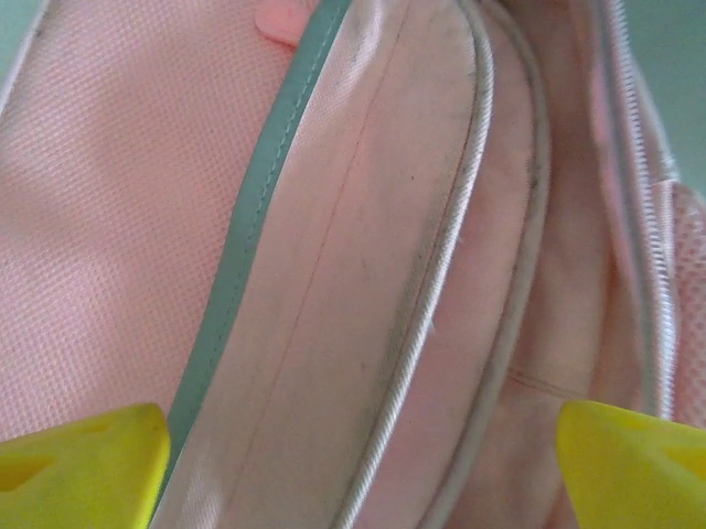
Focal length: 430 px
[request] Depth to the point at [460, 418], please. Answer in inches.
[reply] 4.8 inches.
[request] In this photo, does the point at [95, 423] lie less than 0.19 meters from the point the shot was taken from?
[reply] Yes
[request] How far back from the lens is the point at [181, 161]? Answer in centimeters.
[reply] 12.5 centimeters or so.
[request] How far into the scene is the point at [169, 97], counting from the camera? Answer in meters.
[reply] Approximately 0.126 meters.
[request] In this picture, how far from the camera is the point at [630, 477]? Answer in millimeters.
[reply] 70 millimeters or so.
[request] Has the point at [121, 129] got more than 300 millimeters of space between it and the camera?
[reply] No
